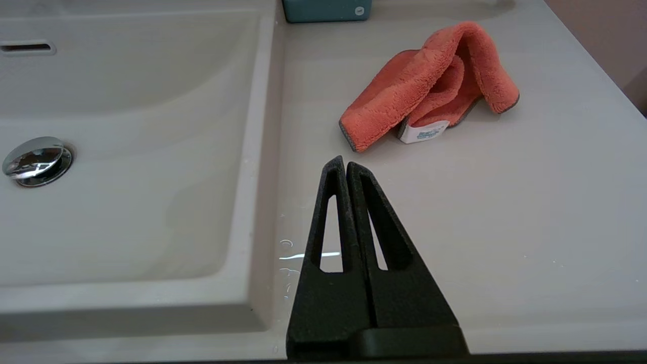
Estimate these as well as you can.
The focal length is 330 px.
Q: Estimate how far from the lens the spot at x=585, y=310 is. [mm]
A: ~231 mm
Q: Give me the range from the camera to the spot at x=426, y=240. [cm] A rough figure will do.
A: ~27 cm
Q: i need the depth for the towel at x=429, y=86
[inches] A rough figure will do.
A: ~11 in
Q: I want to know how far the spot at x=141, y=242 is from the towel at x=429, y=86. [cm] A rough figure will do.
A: ~30 cm
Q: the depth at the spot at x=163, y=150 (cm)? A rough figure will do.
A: ~38 cm
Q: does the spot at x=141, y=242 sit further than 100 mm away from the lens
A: Yes
